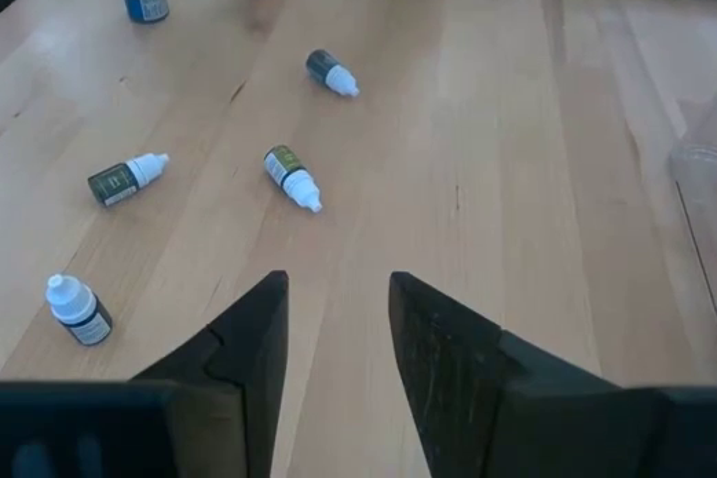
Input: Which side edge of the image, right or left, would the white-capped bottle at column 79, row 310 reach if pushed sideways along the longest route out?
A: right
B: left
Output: A
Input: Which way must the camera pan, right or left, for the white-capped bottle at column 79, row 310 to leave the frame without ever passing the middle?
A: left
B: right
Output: B
